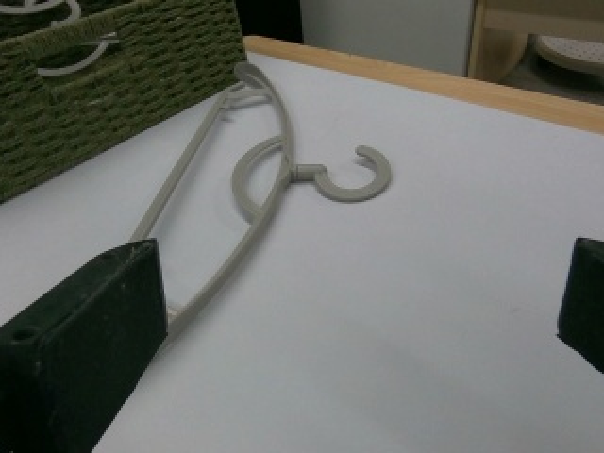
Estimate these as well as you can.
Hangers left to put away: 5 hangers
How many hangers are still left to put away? There are 5 hangers left to put away.
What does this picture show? It shows a grey hanger lying on a white table beside a green woven basket, seen between two dark gripper fingers.
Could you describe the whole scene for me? A grey plastic clothes hanger lies on a white tabletop with a light wooden edge. A green woven basket sits at the upper left with more grey plastic pieces visible in it. Two dark gripper fingers come in from the left and right sides of the view.
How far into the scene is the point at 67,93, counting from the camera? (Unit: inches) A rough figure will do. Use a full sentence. Looking through the camera, the point at 67,93 is about 16 inches away.
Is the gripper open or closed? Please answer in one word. Open
